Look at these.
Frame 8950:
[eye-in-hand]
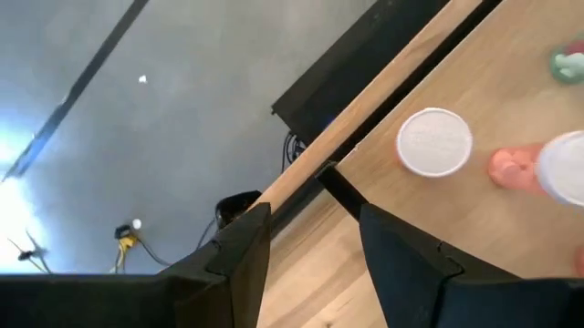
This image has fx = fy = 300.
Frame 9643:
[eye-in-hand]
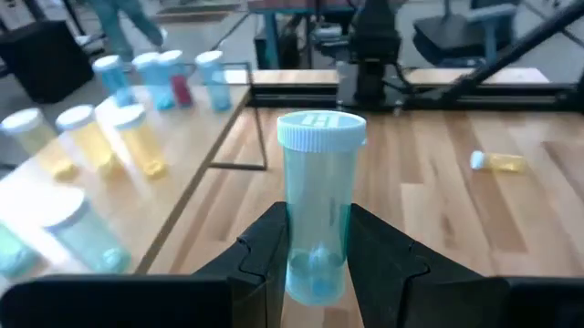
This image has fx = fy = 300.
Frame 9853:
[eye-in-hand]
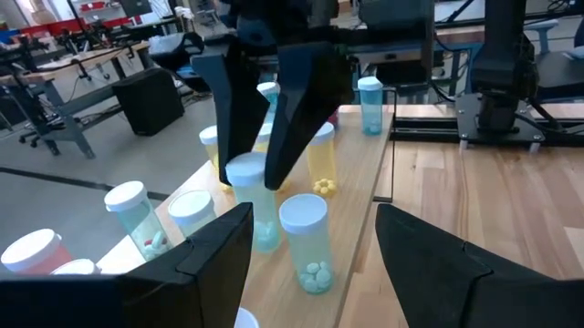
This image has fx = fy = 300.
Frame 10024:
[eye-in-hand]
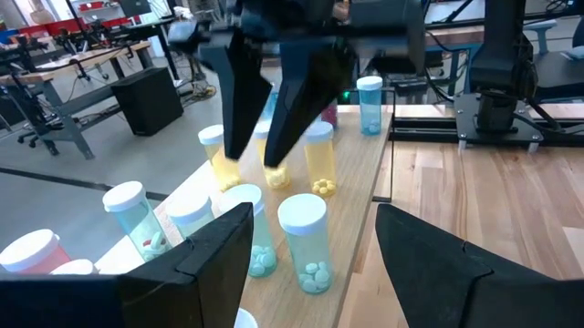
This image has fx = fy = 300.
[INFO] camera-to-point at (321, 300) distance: 7 in
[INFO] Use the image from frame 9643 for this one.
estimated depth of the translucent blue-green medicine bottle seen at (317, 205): 4 in
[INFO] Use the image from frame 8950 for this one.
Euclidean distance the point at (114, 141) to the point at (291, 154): 42 in
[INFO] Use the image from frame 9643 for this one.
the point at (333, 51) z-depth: 93 in
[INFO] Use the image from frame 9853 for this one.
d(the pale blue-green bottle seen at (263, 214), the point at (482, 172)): 17 in
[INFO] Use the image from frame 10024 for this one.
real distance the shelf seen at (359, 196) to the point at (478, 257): 7 in
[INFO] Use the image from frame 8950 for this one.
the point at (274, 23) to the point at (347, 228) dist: 43 in
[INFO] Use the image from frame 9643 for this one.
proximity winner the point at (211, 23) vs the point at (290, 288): the point at (290, 288)
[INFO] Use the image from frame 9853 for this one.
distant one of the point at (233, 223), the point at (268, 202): the point at (268, 202)
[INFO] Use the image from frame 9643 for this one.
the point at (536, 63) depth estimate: 88 in
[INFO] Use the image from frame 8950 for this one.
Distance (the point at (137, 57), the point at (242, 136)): 26 in
